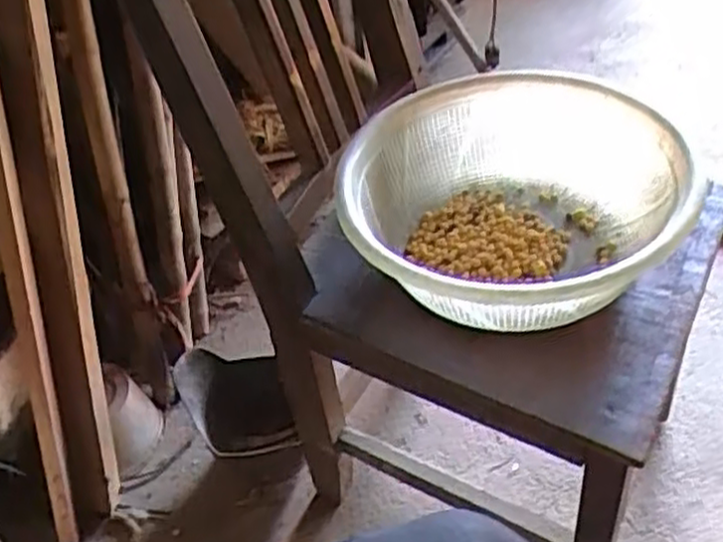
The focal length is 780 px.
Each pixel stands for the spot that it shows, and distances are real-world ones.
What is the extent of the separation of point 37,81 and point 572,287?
0.603m

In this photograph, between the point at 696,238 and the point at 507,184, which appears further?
the point at 507,184

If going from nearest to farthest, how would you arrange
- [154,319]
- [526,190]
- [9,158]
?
[526,190] → [9,158] → [154,319]

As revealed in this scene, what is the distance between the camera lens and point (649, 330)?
23.73 inches

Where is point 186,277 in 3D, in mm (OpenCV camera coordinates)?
(-225, 9, 999)

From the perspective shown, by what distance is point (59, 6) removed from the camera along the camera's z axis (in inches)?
34.96

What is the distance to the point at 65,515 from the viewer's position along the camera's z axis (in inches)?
34.23

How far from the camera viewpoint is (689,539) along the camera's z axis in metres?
0.821

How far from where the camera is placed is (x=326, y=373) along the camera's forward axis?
73.5 cm

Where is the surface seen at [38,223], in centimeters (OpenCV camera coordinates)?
(-35.9, -5.3, 86.5)

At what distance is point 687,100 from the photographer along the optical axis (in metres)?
1.424

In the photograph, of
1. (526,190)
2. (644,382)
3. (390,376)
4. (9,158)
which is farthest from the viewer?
(9,158)

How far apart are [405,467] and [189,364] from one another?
28.0 cm

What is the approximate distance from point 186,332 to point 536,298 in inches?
24.57

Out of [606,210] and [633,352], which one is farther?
[606,210]

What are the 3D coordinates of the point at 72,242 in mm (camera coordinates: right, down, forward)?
(-331, -33, 890)

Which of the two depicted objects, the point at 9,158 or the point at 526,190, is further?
the point at 9,158

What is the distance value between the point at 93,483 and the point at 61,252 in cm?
27.1

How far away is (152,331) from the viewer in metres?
0.992

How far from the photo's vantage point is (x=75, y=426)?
900 mm

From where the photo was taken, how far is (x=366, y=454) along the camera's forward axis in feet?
2.589

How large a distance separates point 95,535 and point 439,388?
0.516 metres

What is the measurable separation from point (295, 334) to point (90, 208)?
0.412 meters
